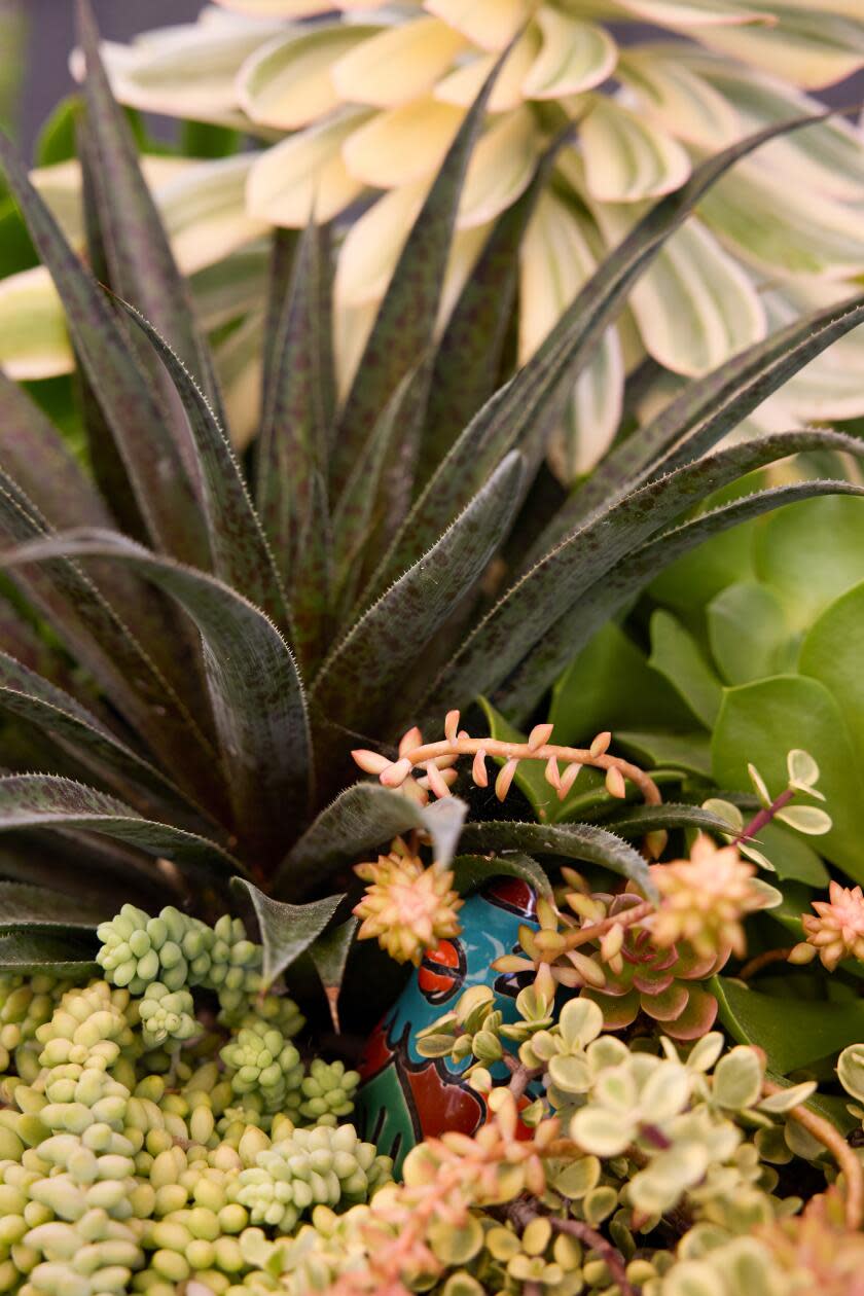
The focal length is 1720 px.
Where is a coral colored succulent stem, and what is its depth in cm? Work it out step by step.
Position in the image: (537, 756)
Edges: (402, 753), (655, 784)
Apparent span = sqrt((655 - 402)^2 + (784 - 753)^2) = 255 px
Real span ≈ 6.0 cm
Distance = focal length * real span / apparent span = 1720 * 6.0 / 255 = 40.5 cm
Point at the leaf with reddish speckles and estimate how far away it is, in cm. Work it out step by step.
Position in the image: (297, 398)
Edges: (289, 592), (313, 224)
Apparent span = sqrt((313 - 289)^2 + (592 - 224)^2) = 369 px
Real span ≈ 11.5 cm
Distance = focal length * real span / apparent span = 1720 * 11.5 / 369 = 53.6 cm
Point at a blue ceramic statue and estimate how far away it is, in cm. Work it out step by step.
Position in the image: (424, 1000)
Edges: (383, 1150), (512, 877)
Apparent span = sqrt((512 - 383)^2 + (1150 - 877)^2) = 302 px
Real span ≈ 7.8 cm
Distance = focal length * real span / apparent span = 1720 * 7.8 / 302 = 44.4 cm
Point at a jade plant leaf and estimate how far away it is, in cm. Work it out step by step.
Position in the image: (684, 667)
Edges: (654, 613), (715, 719)
Apparent span = sqrt((715 - 654)^2 + (719 - 613)^2) = 122 px
Real span ≈ 3.6 cm
Distance = focal length * real span / apparent span = 1720 * 3.6 / 122 = 50.8 cm
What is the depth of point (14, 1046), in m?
0.445
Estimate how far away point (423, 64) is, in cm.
56.4
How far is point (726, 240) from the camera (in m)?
0.589
